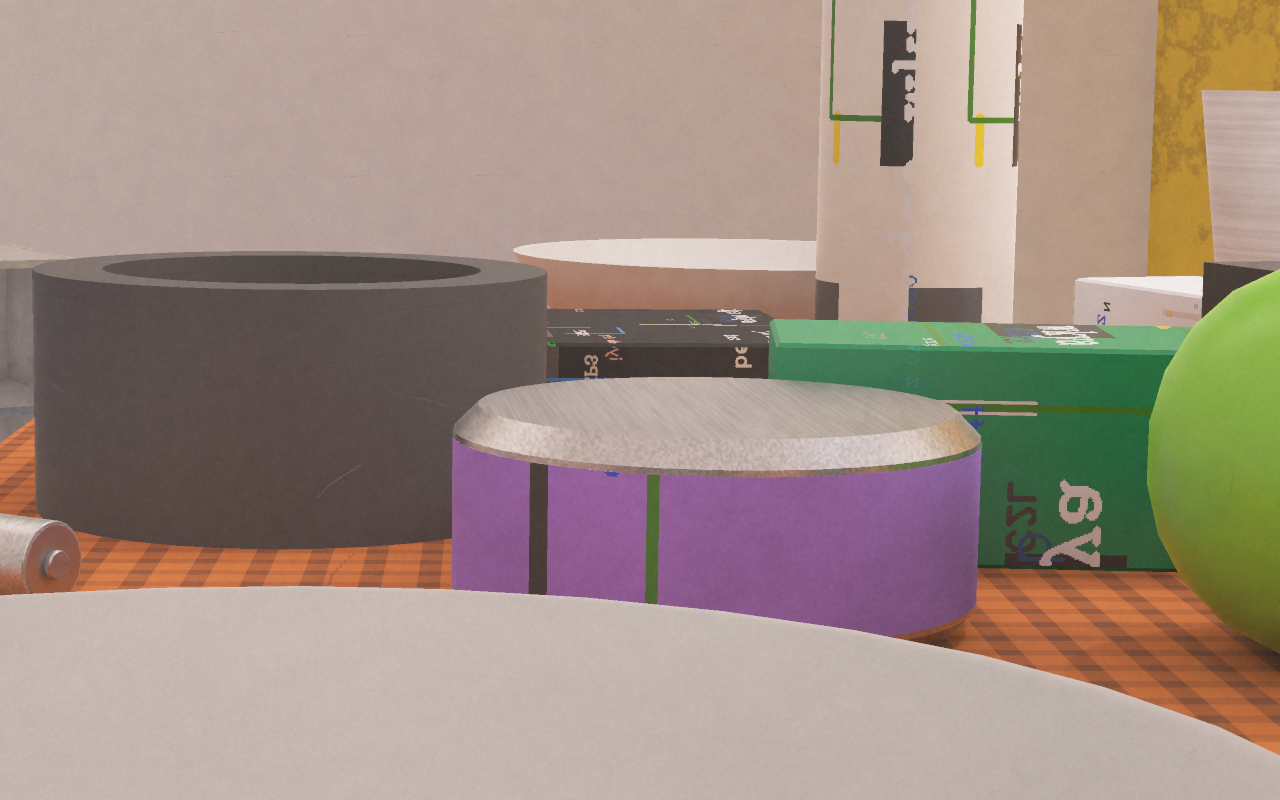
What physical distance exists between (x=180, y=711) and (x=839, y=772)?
7.6 cm

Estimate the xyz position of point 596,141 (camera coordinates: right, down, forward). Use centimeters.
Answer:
(-5.9, -35.3, 338.3)

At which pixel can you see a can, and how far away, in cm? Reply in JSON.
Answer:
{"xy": [724, 500], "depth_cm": 35.9}

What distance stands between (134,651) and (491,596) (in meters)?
0.042

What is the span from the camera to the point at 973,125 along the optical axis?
2.098ft

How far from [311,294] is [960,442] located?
0.433 ft

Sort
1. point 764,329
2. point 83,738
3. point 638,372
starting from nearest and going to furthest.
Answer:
point 83,738 < point 638,372 < point 764,329

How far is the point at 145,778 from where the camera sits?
0.272 metres

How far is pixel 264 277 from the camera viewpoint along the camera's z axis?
53.8 centimetres

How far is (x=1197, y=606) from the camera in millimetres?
420

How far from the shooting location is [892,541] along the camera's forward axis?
0.368 metres

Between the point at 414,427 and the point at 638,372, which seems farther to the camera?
the point at 638,372

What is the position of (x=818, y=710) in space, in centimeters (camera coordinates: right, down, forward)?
(1.9, 3.4, 27.0)

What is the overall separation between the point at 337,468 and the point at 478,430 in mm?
80

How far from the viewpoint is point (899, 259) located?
2.107 feet

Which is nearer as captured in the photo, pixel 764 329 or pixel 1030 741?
pixel 1030 741

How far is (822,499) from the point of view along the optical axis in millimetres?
361

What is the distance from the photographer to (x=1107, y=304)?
659mm
